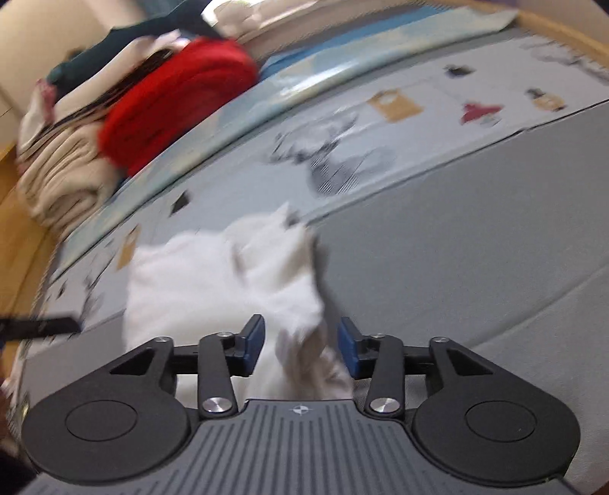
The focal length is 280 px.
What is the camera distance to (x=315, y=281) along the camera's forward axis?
0.988 feet

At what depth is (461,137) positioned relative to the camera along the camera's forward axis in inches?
12.84

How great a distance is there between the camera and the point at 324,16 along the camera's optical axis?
36.90 inches

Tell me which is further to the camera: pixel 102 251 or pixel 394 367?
pixel 102 251

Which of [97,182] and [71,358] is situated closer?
[71,358]

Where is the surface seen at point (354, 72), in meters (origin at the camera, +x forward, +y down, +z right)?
(0.556, -0.426, 0.120)

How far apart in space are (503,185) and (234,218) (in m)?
0.379

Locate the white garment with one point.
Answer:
(228,274)

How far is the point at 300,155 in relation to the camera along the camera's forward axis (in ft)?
1.509

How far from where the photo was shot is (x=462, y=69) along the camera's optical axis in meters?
0.425

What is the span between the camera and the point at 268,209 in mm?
411

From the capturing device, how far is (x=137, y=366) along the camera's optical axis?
2.99 inches

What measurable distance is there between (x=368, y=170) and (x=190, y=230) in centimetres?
31.7

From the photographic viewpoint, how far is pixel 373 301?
259mm

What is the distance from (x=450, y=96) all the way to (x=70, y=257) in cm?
123.6

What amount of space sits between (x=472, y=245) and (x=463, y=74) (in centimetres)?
42.0

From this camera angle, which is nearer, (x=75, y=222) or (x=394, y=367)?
(x=394, y=367)

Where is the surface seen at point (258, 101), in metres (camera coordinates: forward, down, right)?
(0.706, -0.432, -0.123)
